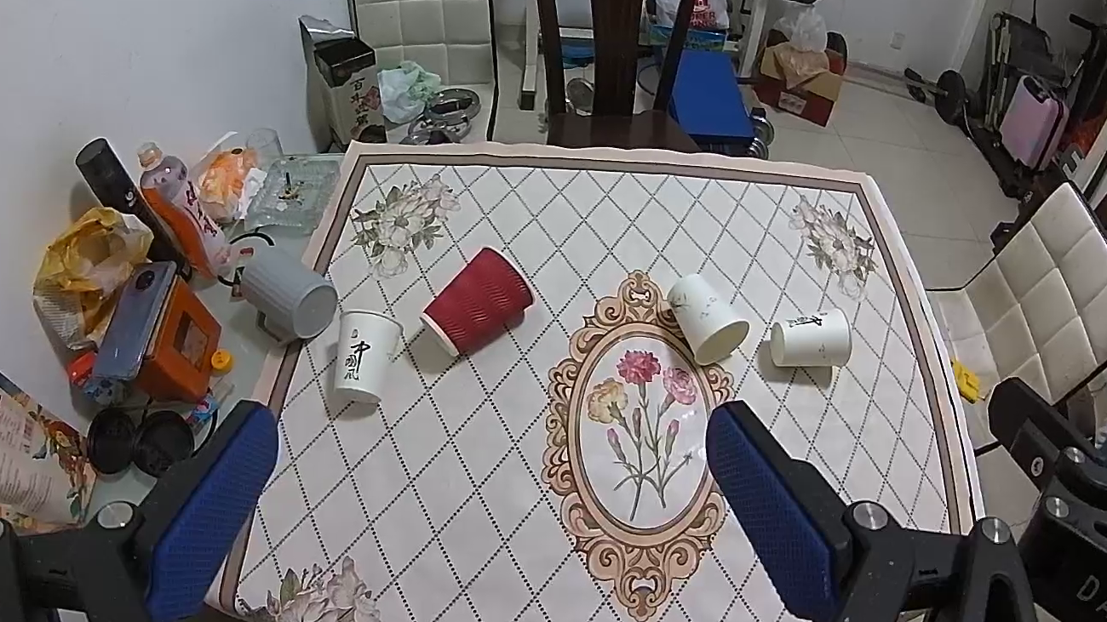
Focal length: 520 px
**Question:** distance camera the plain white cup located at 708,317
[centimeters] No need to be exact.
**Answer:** Approximately 55 cm

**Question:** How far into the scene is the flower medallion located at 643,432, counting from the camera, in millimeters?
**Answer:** Approximately 539 mm

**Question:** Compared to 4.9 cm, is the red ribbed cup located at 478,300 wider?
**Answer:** Yes

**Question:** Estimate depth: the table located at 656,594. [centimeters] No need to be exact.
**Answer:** Approximately 42 cm

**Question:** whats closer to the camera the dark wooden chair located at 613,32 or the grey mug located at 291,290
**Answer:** The grey mug

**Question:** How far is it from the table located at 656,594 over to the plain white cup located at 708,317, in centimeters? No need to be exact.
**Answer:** Approximately 31 cm

